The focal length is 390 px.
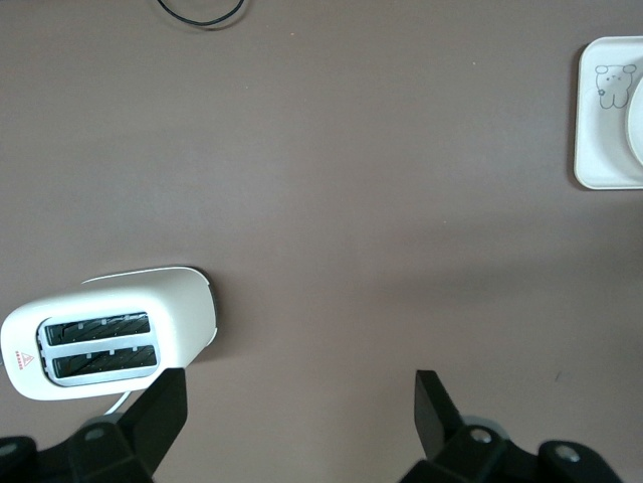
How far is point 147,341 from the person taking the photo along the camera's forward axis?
474 mm

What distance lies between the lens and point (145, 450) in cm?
11.9

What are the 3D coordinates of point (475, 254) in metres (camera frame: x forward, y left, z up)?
(0.609, -0.237, -0.013)

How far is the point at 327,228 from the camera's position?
1.991ft

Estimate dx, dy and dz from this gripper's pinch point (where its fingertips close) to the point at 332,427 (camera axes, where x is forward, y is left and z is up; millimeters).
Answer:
(471, -22, -235)

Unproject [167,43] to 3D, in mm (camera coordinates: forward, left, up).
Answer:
(583, 238, 305)

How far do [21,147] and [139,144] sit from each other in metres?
0.18

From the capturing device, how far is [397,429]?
0.64 metres

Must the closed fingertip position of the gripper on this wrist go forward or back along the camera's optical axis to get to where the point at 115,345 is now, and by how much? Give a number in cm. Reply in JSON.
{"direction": "forward", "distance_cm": 32.0}

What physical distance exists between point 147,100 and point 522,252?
62.7cm

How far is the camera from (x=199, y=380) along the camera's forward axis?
0.63m

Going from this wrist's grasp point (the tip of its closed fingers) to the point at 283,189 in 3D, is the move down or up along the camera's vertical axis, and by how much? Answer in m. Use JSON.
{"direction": "up", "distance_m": 0.149}

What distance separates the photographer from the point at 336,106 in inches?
23.22

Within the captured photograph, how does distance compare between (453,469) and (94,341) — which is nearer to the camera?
(453,469)

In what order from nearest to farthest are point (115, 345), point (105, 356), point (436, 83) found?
point (115, 345) → point (105, 356) → point (436, 83)

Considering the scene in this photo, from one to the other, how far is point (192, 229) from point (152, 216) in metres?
0.07

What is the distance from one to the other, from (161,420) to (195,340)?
0.43 meters

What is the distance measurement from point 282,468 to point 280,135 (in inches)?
21.27

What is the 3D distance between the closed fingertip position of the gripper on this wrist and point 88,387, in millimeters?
432

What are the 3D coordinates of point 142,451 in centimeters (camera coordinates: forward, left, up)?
(11.8, 5.6, -6.3)

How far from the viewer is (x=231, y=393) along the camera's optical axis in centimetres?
63.3

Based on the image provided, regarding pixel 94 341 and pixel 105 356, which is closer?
pixel 94 341

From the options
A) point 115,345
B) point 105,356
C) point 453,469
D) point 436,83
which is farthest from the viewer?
point 436,83

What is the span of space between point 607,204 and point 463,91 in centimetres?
28.6

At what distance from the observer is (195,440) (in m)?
0.64

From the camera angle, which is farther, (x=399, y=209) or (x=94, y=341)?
(x=399, y=209)

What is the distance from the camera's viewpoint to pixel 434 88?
0.59 metres
